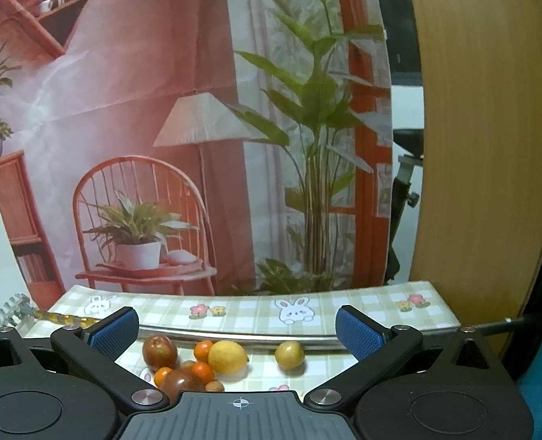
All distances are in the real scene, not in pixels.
> How far do you reckon point 258,184 is from point 263,222? A rough figure will do. Say it as you would aloud.
Four inches
> How far from point 52,401 is point 48,296? A rough figure will do. Say it as you would aloud.
Forty-five inches
> how far away is point 97,199 from the camera in this shot
A rough figure will do. Say it as you would aloud.
Thirty inches
> From the camera's point of view, is point 263,222 or point 439,278 farther away?
Point 263,222
> does point 52,401 sit further than 0.75 inches away from the lens
(Y/N)
Y
> Estimate the distance between the camera and point 258,184. A rough figure will do. Say it as you would aloud.
Thirty-one inches
